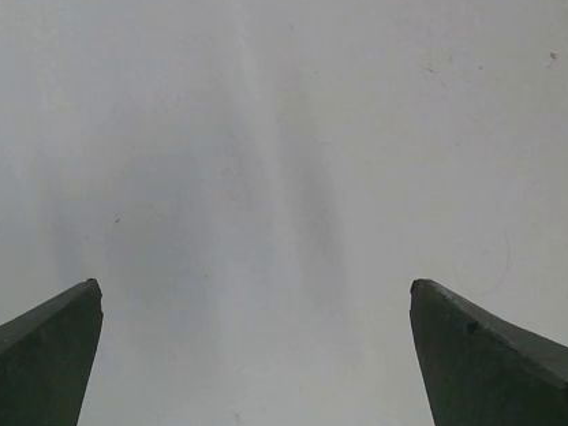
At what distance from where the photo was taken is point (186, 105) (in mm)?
288

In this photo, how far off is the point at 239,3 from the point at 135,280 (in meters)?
0.16

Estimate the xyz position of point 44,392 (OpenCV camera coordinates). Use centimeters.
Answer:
(-5.0, 3.7, 10.6)

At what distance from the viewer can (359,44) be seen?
29.6cm

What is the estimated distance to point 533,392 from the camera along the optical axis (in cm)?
8.4

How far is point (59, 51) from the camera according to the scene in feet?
0.93

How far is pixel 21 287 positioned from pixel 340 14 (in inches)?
9.03

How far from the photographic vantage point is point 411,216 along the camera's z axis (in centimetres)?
29.7

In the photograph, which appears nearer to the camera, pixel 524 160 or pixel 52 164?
pixel 52 164

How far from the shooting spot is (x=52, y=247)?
0.923ft

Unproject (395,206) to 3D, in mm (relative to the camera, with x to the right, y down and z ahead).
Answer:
(61, -4, 296)

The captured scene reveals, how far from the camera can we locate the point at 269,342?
290 mm

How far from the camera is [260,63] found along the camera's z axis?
0.955 ft

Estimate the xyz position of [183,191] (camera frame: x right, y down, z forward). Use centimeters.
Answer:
(-5.5, -1.2, 28.7)

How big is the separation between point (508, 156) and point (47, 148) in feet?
0.83

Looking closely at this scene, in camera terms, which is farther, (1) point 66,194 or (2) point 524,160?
(2) point 524,160

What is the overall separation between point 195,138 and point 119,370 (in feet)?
0.44

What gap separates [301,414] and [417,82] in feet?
0.64

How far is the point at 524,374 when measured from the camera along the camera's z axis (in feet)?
0.28

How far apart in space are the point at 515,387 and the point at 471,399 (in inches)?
0.77
